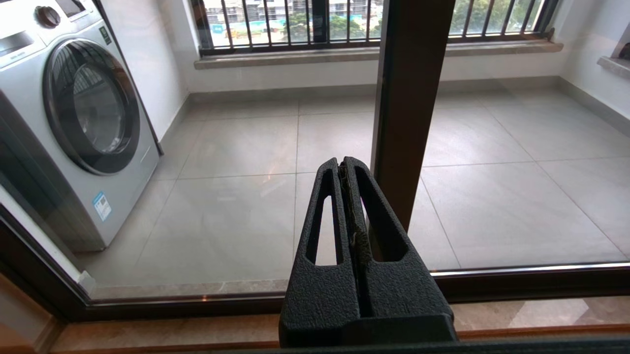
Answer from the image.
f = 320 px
A string stretched from the spot at pixel (411, 146) to the spot at pixel (429, 31) would measure 19.4 cm.
The spot at pixel (411, 146) lies at roughly 55.8 cm from the camera.
distance from the spot at pixel (441, 44) to the spot at pixel (409, 140) is roughly 16.4 cm
The spot at pixel (419, 78) lies at roughly 47.6 cm from the camera.
Seen from the camera, of the spot at pixel (441, 44) and the spot at pixel (418, 128) the further one is the spot at pixel (418, 128).
Along the optical axis, the spot at pixel (409, 140) is offset behind the spot at pixel (429, 31) by 11.9 cm.
The estimated distance from the spot at pixel (419, 78) to the spot at pixel (418, 128) is 8.9 cm.
